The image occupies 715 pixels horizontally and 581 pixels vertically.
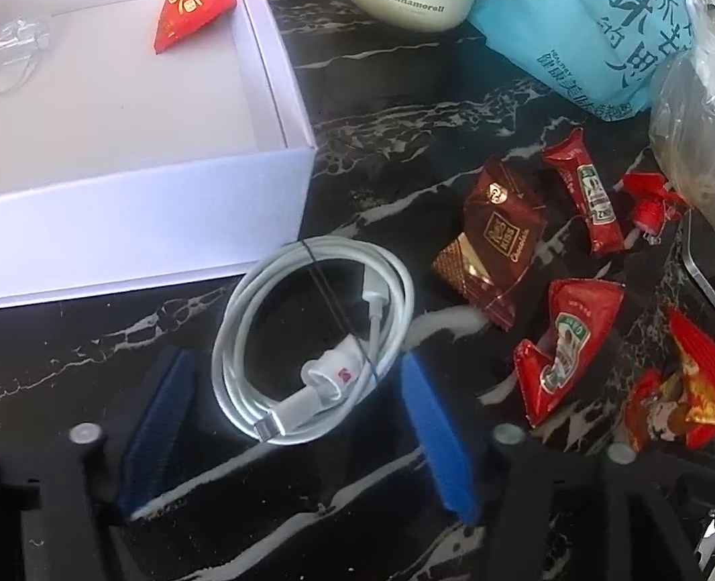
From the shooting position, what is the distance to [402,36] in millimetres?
239

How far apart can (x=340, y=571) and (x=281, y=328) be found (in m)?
0.087

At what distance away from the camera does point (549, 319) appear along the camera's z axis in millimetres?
168

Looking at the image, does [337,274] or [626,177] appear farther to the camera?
[626,177]

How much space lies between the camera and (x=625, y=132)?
0.867 ft

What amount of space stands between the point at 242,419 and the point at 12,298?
0.315ft

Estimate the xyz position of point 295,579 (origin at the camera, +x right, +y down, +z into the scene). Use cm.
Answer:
(-1.5, 9.2, 10.6)

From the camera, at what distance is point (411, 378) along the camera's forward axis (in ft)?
0.378

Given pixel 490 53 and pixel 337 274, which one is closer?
pixel 337 274

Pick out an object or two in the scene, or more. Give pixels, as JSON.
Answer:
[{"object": "white cable", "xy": [313, 339]}]

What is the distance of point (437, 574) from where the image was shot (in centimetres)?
11.6

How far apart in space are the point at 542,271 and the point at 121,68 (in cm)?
23.8

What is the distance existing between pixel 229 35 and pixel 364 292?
0.570 feet

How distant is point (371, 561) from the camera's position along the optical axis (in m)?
0.114

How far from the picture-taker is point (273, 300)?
14.3 cm

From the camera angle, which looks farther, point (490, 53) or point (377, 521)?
point (490, 53)

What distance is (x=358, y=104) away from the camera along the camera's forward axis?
19.7 centimetres

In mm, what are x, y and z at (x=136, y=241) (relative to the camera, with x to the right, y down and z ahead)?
(-64, -13, 107)
